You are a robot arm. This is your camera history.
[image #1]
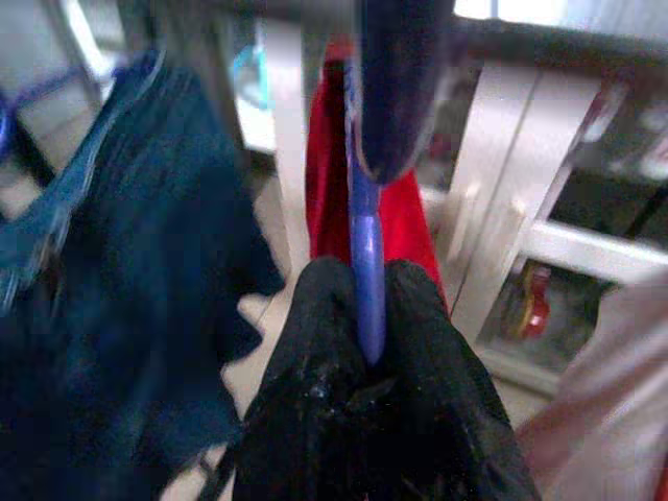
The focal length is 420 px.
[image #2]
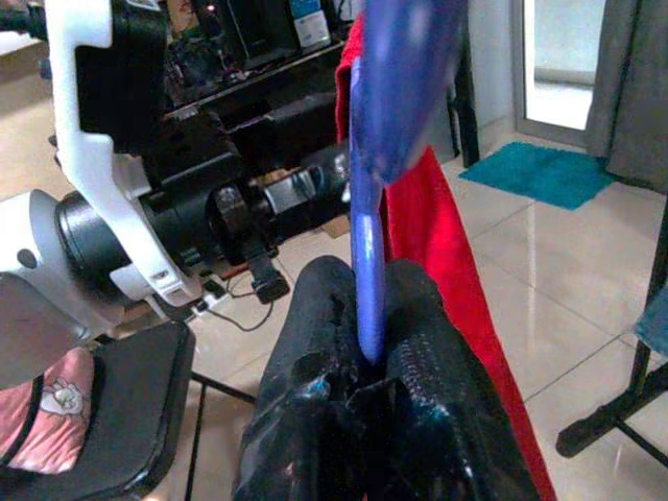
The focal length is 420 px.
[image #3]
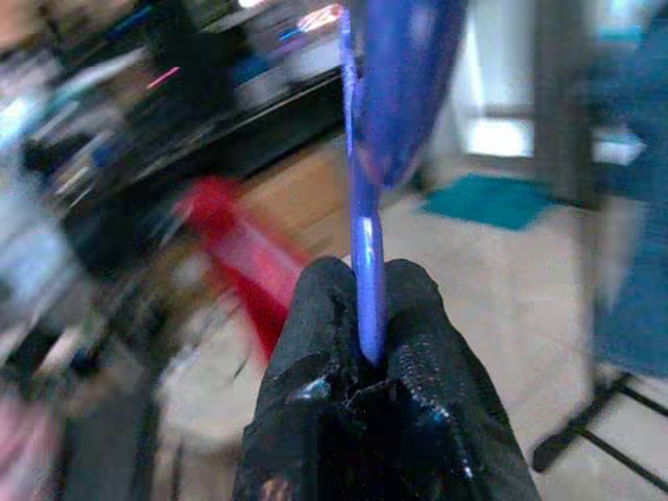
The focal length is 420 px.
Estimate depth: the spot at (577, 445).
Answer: approx. 0.838 metres
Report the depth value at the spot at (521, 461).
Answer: approx. 0.059 metres
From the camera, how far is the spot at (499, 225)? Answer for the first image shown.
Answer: approx. 0.600 metres
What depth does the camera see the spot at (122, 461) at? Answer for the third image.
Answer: approx. 0.813 metres
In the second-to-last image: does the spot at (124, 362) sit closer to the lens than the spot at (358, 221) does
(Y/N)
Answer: N
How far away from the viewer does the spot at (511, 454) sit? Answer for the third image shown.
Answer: approx. 0.059 metres
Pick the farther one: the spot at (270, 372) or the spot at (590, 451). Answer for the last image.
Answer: the spot at (590, 451)
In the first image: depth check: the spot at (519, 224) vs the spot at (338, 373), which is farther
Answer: the spot at (519, 224)
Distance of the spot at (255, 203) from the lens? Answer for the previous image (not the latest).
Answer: approx. 0.149 metres
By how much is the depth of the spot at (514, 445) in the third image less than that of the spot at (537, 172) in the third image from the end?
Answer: 0.461 metres
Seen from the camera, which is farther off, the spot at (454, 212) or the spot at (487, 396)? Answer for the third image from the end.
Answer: the spot at (454, 212)
